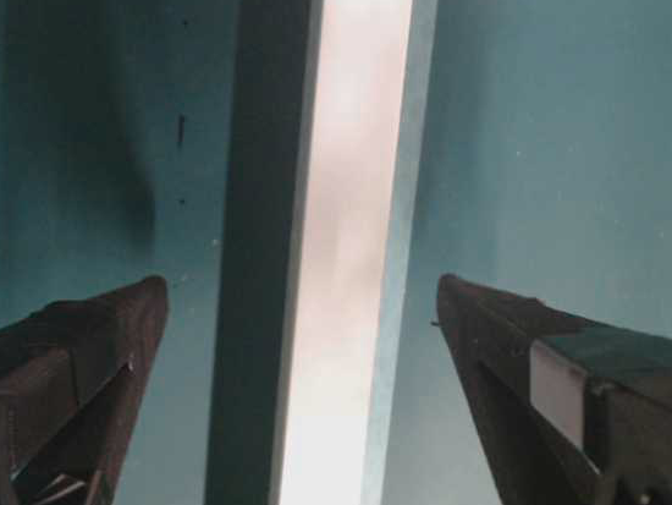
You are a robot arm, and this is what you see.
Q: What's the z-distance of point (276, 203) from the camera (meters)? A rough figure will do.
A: 0.15 meters or so.
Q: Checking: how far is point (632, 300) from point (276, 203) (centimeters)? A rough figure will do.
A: Approximately 8 centimeters.
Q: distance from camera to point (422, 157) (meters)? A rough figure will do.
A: Approximately 0.16 meters.
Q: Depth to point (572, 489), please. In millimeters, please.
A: Point (572, 489) sits about 119 millimeters away.
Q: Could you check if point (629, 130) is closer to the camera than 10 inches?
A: yes
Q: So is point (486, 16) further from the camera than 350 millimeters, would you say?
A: no
